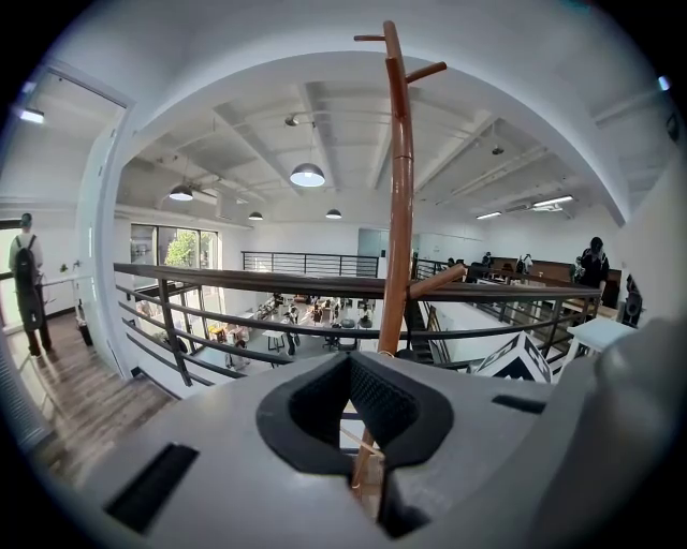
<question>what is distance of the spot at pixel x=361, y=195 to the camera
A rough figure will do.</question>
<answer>18 feet</answer>
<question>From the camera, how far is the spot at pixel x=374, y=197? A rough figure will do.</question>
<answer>18 feet</answer>
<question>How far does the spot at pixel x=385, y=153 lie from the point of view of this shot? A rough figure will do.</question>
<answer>11 feet</answer>
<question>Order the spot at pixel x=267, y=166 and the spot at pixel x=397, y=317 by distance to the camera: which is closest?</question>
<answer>the spot at pixel x=397, y=317</answer>
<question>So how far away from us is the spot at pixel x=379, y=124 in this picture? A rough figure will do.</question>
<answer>8 feet</answer>
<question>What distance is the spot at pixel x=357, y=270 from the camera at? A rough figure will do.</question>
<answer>19 feet</answer>
